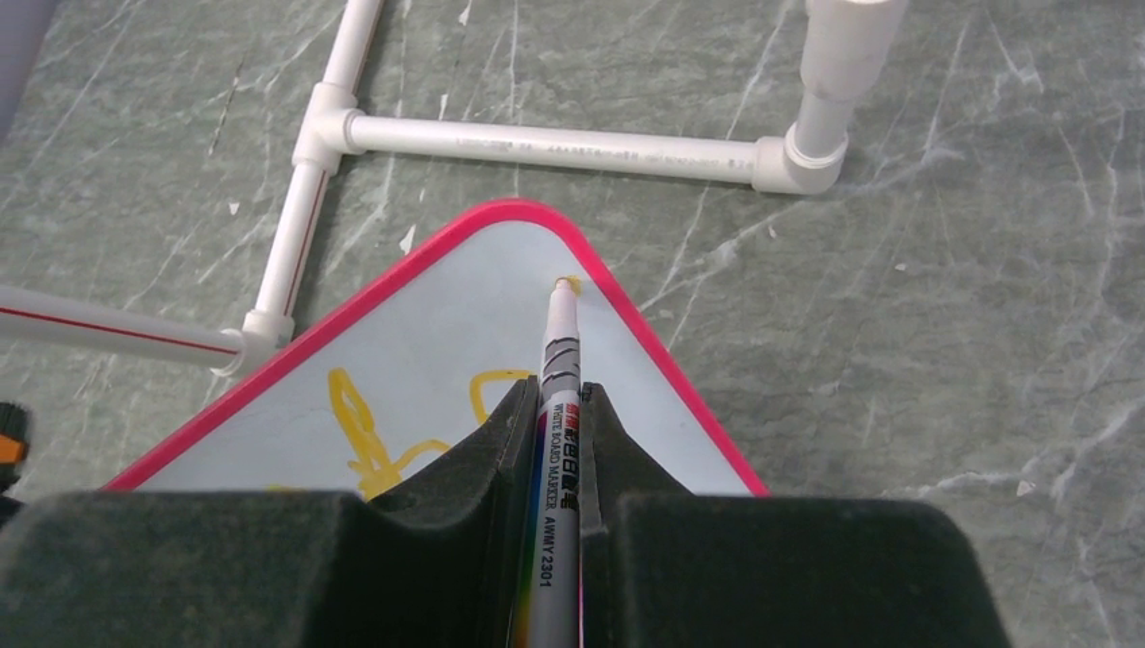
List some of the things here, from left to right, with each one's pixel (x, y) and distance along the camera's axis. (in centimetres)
- whiteboard with pink frame: [411, 365]; 18.4 cm
- white PVC pipe frame: [847, 45]; 23.2 cm

